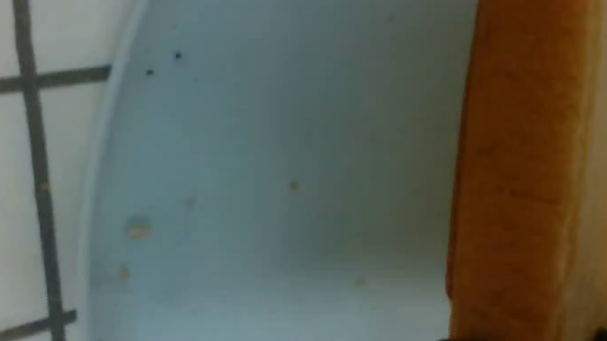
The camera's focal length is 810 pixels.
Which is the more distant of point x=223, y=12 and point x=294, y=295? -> Point x=294, y=295.
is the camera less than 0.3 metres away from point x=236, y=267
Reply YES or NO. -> YES.
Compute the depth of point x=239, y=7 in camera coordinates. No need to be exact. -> 0.13 metres.
